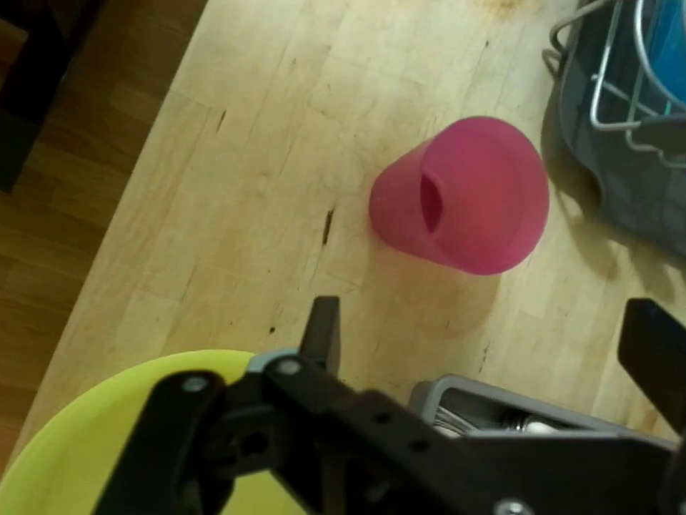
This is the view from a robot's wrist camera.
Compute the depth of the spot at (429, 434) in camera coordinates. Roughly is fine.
It's roughly 9 centimeters from the lens.
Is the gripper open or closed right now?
The gripper is open, with its fingers spread apart.
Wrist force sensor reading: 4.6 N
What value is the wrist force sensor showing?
The wrist force sensor is showing 4.6 N.
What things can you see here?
I can see a pink cup, part of a yellow-green round item, a gray tray with metal utensils, and part of a dish rack on a wooden countertop.
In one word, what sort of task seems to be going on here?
Tidying
